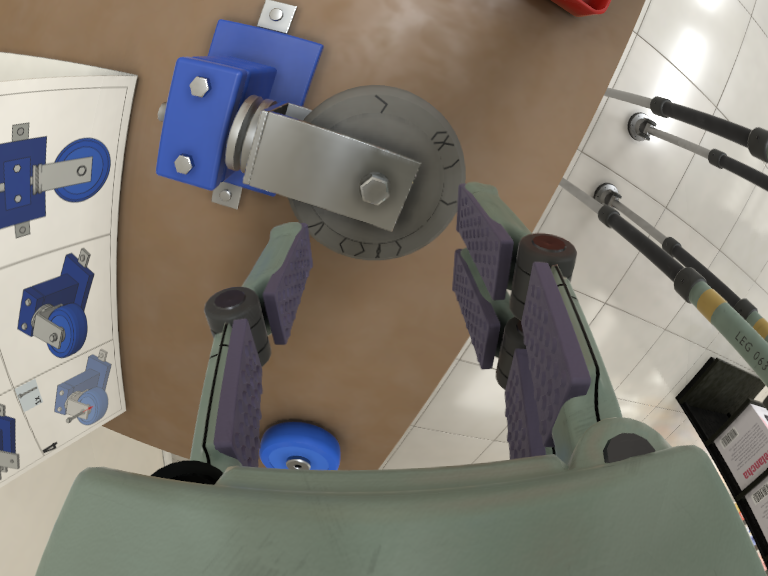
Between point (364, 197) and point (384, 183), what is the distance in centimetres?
1.2

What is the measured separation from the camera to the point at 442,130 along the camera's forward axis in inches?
7.31

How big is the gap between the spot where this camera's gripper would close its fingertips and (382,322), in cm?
23.5

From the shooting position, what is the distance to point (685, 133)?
1015 millimetres

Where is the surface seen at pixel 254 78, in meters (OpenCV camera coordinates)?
(-0.073, -0.118, 0.190)

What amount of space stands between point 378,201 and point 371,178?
0.48 inches

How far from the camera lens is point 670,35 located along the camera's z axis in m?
0.839

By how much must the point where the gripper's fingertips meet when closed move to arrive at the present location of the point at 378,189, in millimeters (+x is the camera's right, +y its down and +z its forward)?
(-3, -39, 54)

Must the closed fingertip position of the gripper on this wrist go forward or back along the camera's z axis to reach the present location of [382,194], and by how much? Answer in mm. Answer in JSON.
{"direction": "forward", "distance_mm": 56}

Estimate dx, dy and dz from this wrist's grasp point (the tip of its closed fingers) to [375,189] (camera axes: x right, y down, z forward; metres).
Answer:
(-0.004, -0.039, 0.054)

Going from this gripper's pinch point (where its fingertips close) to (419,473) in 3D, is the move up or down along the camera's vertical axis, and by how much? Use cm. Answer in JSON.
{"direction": "down", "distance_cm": 3.1}

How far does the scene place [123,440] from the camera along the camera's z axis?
115.1 centimetres

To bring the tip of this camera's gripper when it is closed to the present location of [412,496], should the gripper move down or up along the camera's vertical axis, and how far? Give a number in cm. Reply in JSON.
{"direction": "down", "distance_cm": 3.0}

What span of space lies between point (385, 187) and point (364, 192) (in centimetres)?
1.0

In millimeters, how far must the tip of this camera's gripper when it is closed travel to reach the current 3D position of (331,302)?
225

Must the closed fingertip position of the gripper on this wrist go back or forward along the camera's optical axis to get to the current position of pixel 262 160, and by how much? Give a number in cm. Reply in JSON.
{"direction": "forward", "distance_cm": 5.1}

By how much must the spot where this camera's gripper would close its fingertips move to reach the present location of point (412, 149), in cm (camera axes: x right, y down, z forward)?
(1.5, -6.3, 6.2)

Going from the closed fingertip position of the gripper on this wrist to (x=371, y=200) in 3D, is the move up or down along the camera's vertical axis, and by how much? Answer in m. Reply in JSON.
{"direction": "up", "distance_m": 0.035}

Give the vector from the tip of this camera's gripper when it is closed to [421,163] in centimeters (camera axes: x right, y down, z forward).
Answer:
(2.0, -5.7, 6.6)

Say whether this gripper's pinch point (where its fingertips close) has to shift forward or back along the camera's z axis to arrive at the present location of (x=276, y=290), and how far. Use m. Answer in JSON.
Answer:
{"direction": "back", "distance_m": 0.029}
